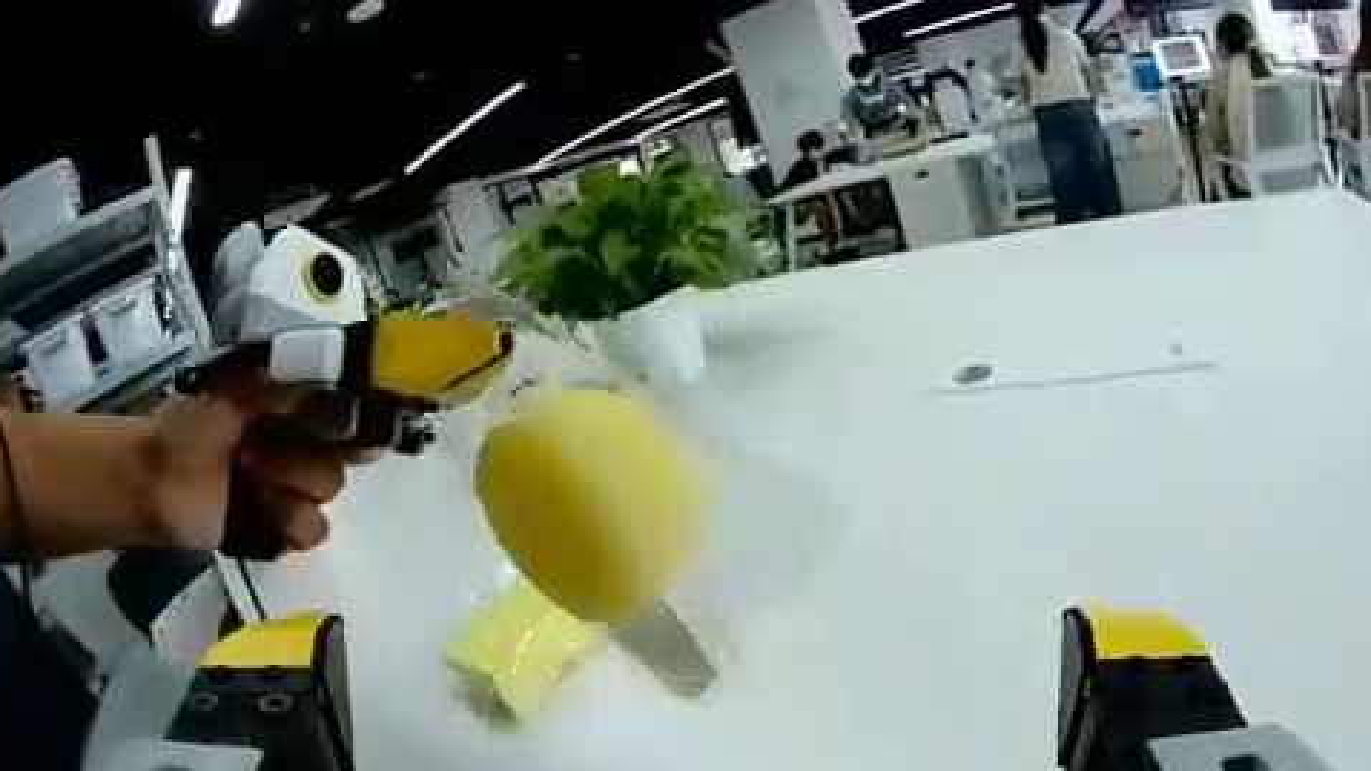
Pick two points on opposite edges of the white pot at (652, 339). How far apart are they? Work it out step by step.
Real size ≈ 12.1 cm
Opposite edges: (618, 362), (698, 330)
Size in pixels = √((698 - 618)² + (362 - 330)²) = 86 px
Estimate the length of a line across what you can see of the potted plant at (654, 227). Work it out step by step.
Real size ≈ 26.1 cm
Opposite edges: (591, 326), (693, 167)
Size in pixels = √((693 - 591)² + (326 - 167)²) = 189 px
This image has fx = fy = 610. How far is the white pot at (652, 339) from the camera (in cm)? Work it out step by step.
Depth = focal length × real size / size in pixels = 610 × 12.1 / 86 = 85.8 cm
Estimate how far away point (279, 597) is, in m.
0.597
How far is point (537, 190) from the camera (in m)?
5.708
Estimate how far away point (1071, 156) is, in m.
2.197
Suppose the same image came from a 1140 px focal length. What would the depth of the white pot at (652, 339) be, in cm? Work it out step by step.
Depth = focal length × real size / size in pixels = 1140 × 12.1 / 86 = 160.4 cm
